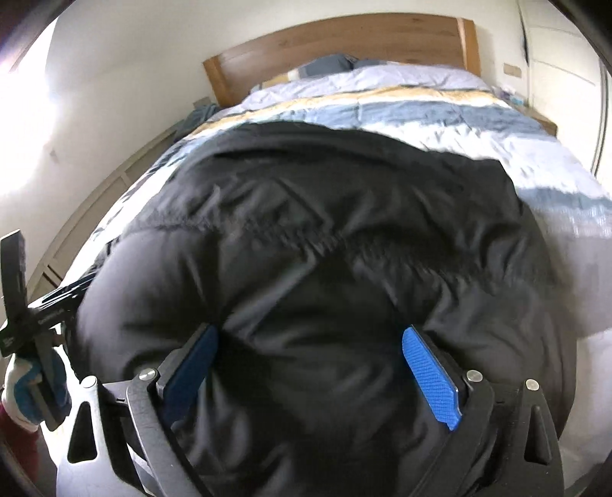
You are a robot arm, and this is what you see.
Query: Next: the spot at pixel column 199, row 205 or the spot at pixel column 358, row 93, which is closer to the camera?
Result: The spot at pixel column 199, row 205 is in front.
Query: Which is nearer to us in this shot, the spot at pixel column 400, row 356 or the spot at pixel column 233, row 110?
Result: The closer one is the spot at pixel column 400, row 356.
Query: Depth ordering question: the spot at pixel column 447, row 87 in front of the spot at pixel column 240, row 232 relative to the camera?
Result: No.
